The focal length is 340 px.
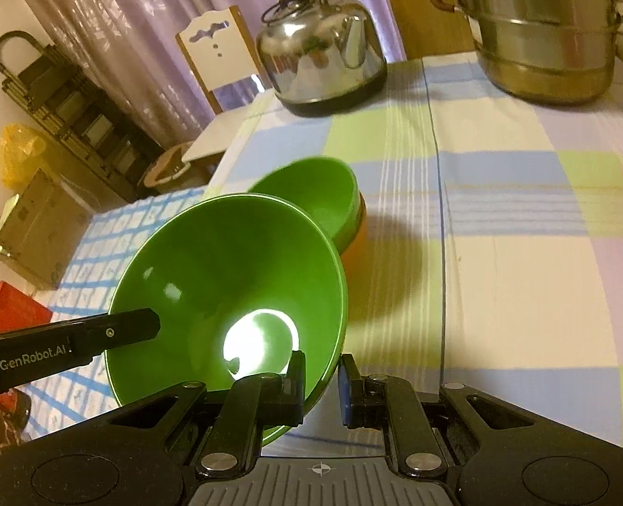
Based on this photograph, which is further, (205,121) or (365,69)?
(205,121)

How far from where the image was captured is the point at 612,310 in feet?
0.791

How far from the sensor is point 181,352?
0.652ft

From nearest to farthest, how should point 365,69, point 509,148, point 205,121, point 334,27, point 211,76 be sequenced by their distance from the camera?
point 509,148 < point 334,27 < point 365,69 < point 211,76 < point 205,121

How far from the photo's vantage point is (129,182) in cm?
205.8

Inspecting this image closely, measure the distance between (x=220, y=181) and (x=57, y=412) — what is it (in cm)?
96.0

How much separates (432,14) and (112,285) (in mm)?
1240

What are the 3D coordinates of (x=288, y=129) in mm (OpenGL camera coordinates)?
(-44, 236, -640)

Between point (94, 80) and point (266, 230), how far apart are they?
2420mm

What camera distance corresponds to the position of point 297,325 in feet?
0.651

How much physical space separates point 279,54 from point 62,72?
6.805ft

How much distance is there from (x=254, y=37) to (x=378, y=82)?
119.8cm

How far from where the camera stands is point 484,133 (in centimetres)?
44.8

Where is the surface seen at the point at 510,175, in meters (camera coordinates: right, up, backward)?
(0.252, 0.103, -0.387)

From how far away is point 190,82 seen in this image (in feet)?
5.599

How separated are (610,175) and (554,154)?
8.7 cm

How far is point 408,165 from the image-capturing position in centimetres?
46.7

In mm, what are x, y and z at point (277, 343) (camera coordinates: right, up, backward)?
(-21, -53, -202)

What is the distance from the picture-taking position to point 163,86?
1775 mm

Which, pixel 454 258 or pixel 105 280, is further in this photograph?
pixel 105 280

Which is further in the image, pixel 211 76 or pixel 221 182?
pixel 211 76

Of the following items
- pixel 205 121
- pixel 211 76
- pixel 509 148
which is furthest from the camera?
pixel 205 121

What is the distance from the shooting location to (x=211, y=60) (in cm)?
152.3
